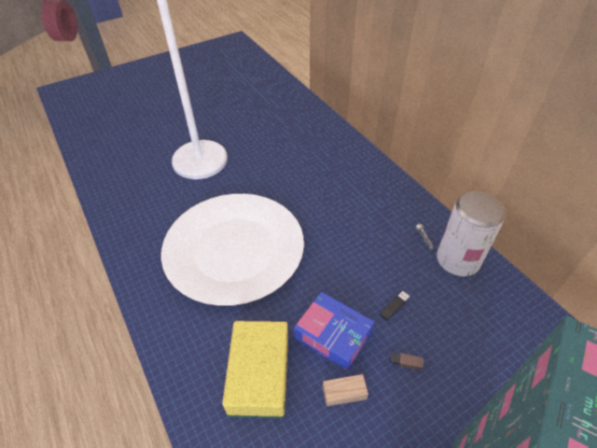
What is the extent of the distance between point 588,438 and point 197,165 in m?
0.708

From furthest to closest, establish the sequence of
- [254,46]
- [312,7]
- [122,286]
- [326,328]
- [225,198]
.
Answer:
[312,7] → [254,46] → [225,198] → [122,286] → [326,328]

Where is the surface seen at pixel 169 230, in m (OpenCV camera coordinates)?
(-0.210, 0.010, 0.702)

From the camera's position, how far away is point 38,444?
1.158 m

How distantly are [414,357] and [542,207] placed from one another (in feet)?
1.619

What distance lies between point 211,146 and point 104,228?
0.254m

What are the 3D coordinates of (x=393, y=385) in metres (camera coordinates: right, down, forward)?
(0.120, 0.204, 0.548)

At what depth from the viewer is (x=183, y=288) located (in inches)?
24.74

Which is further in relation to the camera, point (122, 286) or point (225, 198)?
point (225, 198)

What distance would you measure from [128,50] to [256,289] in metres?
2.464

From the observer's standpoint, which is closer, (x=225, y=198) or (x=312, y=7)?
(x=225, y=198)

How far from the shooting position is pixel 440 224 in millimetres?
725

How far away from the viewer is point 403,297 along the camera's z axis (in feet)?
2.052

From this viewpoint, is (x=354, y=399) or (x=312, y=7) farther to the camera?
(x=312, y=7)

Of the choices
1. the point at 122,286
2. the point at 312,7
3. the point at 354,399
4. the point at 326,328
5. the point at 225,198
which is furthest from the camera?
the point at 312,7

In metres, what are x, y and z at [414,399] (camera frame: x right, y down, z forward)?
(0.144, 0.218, 0.536)

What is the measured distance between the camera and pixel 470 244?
0.595 m

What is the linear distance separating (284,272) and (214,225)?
0.524 feet

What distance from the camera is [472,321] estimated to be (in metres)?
0.605

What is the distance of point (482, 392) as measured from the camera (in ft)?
1.773

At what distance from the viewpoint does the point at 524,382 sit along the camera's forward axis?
1.039ft

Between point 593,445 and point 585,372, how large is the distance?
0.139ft

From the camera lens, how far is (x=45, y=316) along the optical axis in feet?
4.636
